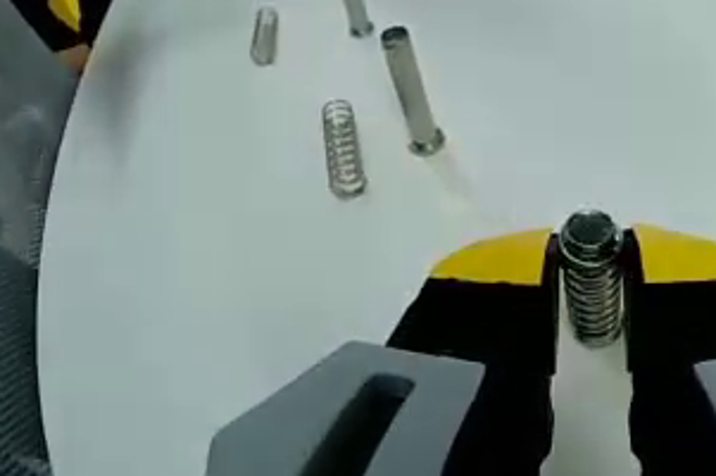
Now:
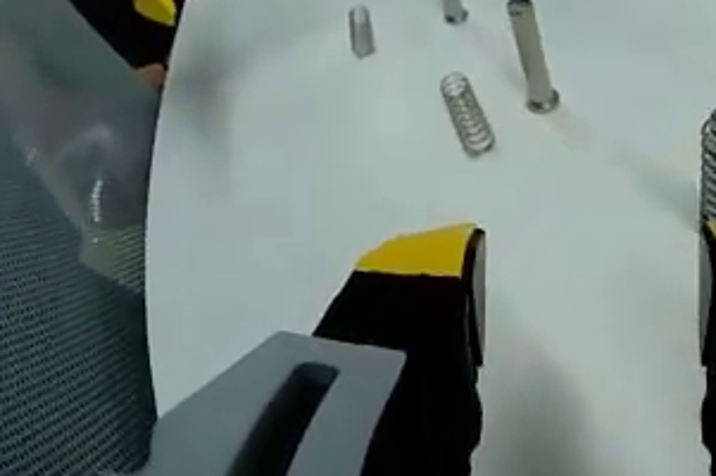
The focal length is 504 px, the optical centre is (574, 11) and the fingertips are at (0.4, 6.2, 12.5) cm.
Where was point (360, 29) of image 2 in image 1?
[264, 34]
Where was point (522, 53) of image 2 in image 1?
[399, 89]
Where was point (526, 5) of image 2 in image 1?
[403, 37]
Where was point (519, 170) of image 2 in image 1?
[388, 222]
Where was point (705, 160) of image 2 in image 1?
[566, 271]
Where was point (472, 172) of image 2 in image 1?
[339, 217]
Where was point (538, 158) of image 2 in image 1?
[415, 207]
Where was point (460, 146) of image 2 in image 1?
[329, 185]
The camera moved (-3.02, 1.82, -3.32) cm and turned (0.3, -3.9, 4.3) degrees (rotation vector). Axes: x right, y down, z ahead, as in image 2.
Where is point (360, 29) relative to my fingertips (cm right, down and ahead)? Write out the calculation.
Match in image 1: (264, 34)
Lens distortion: too large to triangulate
Estimated depth ~ 32.9 cm
Right of the camera ~ -14.9 cm
Down from the camera ~ 1.3 cm
Offset = (right, down, depth) - fingertips = (-14.9, 1.3, 32.9) - (0.4, 6.2, 12.5) = (-15.3, -4.9, 20.4) cm
Would closing now pinch that exact spot? no
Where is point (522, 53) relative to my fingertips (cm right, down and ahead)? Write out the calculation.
Match in image 1: (399, 89)
Lens distortion: too large to triangulate
Estimated depth ~ 23.1 cm
Right of the camera = (x - centre x) * depth / focal length = (522 - 574) * 23.1 / 504 = -2.4 cm
Down from the camera = (y - centre y) * depth / focal length = (53 - 11) * 23.1 / 504 = 1.9 cm
Offset = (right, down, depth) - fingertips = (-2.4, 1.9, 23.1) - (0.4, 6.2, 12.5) = (-2.8, -4.3, 10.6) cm
Would closing now pinch that exact spot? no
